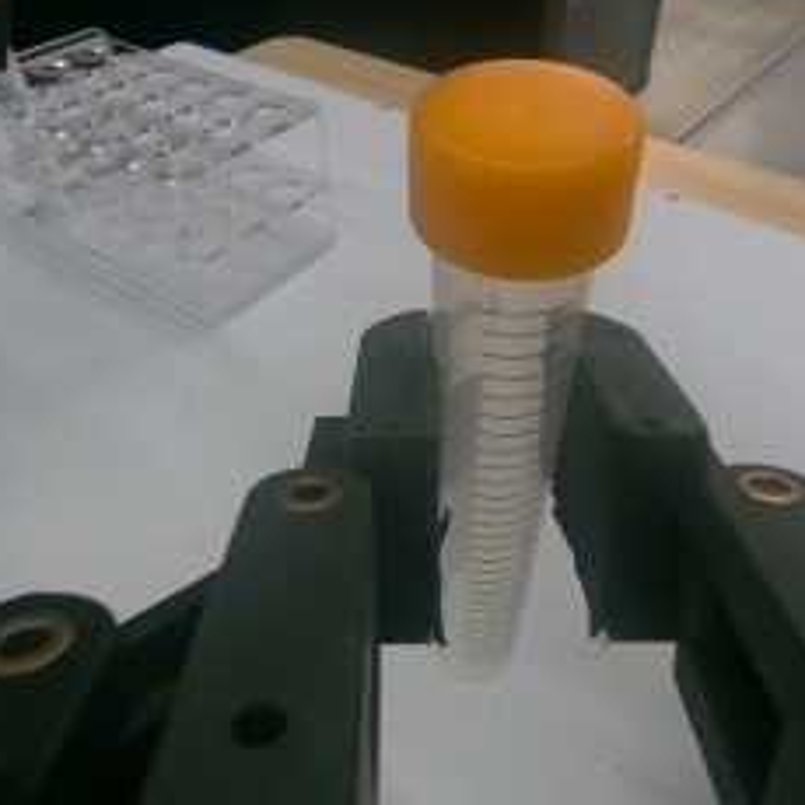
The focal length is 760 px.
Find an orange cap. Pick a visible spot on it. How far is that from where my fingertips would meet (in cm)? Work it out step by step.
Where the fingertips would meet: pixel (500, 429), depth ≈ 11.2 cm
Orange cap: pixel (526, 131), depth ≈ 5.8 cm
Ahead = object depth - fingertip depth = 5.8 - 11.2 = -5.4 cm
Right of the fingertips ≈ -0.2 cm
Down from the fingertips ≈ -2.6 cm
Total distance = √(ahead² + right² + down²) = √((-5.4)² + (-0.2)² + (-2.6)²) = 6.0 cm
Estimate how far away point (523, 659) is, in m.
0.219
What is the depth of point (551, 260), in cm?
6.3
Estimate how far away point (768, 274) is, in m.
0.355
